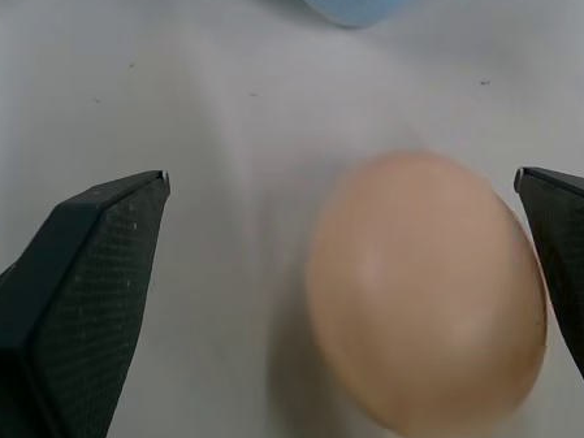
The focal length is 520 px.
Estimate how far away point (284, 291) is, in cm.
11.2
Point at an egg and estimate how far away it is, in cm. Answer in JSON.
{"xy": [424, 287], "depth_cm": 7.8}
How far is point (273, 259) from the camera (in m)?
0.117
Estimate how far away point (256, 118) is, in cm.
14.7
